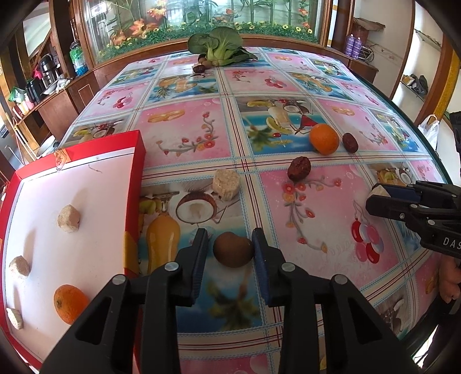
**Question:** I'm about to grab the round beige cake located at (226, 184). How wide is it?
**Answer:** 2.2 cm

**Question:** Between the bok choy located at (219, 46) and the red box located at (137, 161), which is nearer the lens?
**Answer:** the red box

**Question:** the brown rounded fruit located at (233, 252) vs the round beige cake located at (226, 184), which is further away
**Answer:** the round beige cake

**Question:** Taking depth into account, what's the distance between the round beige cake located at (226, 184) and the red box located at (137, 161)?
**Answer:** 8.6 cm

